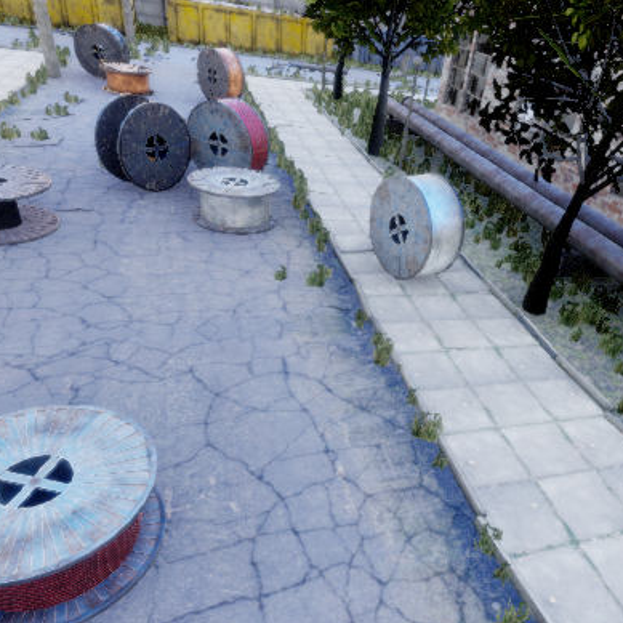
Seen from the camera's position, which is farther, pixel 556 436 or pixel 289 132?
pixel 289 132

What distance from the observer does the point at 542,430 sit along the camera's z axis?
715 centimetres

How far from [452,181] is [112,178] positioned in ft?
33.9

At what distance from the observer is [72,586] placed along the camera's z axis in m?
4.67

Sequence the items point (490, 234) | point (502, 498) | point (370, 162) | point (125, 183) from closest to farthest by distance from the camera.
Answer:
point (502, 498) < point (490, 234) < point (125, 183) < point (370, 162)

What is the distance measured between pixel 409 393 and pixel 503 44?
5894 millimetres

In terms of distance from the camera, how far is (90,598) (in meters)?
4.78

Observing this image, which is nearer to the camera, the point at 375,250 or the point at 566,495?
the point at 566,495

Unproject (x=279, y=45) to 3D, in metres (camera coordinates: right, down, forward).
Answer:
(-1.97, -19.45, 41.45)

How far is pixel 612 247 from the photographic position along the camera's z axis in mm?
10378

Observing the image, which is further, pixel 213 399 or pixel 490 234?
pixel 490 234

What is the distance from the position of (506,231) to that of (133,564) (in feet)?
40.0

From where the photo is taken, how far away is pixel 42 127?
18.3 meters

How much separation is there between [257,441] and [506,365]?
4576 mm

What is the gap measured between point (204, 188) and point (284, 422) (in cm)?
697

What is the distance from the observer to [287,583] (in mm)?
4960

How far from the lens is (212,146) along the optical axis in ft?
49.4

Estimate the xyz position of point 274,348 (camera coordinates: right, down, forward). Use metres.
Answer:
(-0.55, 0.65, 8.54)

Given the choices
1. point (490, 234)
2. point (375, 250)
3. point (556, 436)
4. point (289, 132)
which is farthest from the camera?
point (289, 132)

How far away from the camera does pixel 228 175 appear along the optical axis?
1319 cm

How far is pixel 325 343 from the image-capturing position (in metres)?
8.77

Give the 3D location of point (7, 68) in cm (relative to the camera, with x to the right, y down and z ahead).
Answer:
(-1296, -1034, 2574)

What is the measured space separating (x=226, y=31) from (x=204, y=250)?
34562 mm
